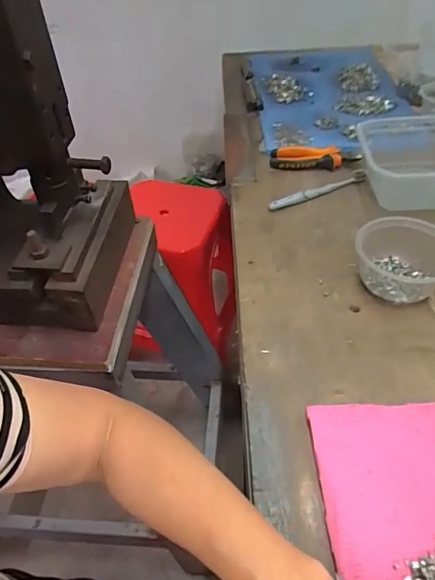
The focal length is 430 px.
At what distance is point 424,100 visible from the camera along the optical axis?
2.659 ft

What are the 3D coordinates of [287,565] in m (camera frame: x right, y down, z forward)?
(0.045, 0.178, 0.279)

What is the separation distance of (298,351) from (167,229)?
0.664 metres

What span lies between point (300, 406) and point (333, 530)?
0.373 ft

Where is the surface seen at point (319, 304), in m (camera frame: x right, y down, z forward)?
(0.123, 0.018, 0.524)

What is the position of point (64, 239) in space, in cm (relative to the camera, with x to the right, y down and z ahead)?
(-19.4, -6.5, 54.9)

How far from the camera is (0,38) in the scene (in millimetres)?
377

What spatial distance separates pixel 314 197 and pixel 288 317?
0.246 m

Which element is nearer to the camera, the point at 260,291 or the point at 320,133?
the point at 260,291

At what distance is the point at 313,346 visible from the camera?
48.2 cm

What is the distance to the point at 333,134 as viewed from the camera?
794 mm

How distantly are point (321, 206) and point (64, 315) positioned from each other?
404 millimetres

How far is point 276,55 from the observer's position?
1.071 metres

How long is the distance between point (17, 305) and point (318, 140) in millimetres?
563

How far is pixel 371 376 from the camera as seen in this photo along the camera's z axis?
0.450 metres

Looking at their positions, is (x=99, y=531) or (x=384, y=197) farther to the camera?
(x=99, y=531)

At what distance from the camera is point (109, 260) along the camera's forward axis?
0.573 metres

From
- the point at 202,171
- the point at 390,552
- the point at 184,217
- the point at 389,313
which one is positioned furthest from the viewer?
the point at 202,171

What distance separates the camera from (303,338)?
0.491m

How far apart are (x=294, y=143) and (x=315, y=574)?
25.92 inches

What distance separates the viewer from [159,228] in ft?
3.542

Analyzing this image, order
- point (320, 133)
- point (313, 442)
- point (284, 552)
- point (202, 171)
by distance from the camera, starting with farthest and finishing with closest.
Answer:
point (202, 171)
point (320, 133)
point (313, 442)
point (284, 552)

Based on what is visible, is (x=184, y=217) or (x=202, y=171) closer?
(x=184, y=217)
